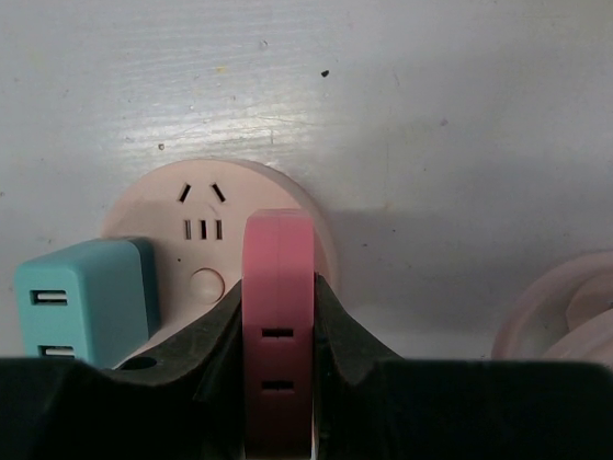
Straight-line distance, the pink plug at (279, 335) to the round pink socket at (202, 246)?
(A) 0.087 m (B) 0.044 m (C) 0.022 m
(A)
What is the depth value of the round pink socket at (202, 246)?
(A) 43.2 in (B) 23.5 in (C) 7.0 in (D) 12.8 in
(C)
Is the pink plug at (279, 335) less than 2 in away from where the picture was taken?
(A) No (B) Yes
(A)
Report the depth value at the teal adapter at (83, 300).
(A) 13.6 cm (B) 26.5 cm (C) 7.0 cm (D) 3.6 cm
(A)
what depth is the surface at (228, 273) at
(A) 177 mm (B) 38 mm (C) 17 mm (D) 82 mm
(A)
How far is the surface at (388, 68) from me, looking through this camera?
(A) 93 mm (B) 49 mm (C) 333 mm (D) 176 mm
(D)
